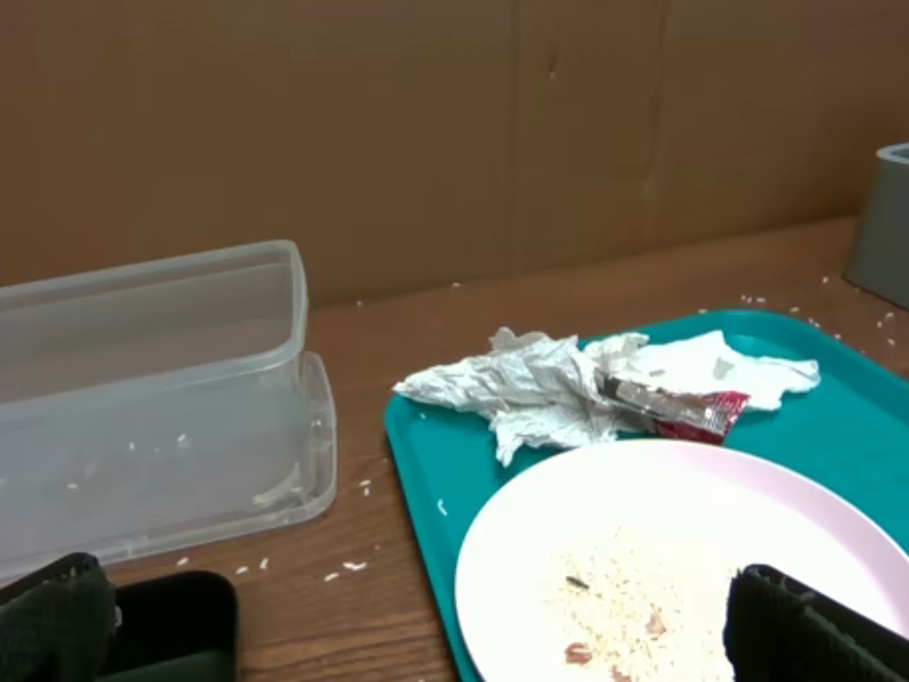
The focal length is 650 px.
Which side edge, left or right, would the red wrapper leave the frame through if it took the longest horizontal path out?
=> left
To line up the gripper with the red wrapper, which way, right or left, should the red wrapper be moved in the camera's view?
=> left
